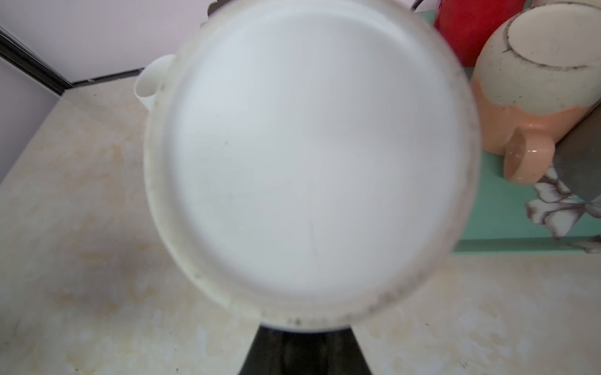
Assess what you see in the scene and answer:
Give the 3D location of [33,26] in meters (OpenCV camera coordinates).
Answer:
(-0.581, -0.329, 0.519)

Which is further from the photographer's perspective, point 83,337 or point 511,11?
point 83,337

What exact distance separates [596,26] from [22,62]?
97.7cm

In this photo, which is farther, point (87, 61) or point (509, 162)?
point (87, 61)

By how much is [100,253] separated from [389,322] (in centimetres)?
39.0

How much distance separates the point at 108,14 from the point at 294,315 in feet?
2.157

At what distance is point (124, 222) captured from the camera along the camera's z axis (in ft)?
1.224

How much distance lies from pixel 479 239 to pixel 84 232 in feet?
1.709

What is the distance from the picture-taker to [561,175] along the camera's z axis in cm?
21.3

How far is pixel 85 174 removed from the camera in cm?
45.2

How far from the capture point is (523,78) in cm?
17.2

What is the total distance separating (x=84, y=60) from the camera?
0.580 meters

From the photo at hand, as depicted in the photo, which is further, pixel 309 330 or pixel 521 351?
pixel 521 351

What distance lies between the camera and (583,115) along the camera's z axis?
183 mm

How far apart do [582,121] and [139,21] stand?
66.9cm

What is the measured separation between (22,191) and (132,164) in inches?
10.80

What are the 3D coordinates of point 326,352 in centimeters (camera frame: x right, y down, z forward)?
(0.7, 4.0, 6.7)

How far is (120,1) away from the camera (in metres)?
0.444

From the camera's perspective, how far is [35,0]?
46.5 cm

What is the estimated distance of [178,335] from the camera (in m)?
0.281

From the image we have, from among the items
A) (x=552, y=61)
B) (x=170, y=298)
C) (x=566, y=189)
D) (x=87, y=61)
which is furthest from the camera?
(x=87, y=61)

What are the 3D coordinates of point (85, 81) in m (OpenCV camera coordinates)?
(-0.561, -0.261, 0.631)

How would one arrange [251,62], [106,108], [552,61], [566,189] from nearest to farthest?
[251,62] < [552,61] < [566,189] < [106,108]
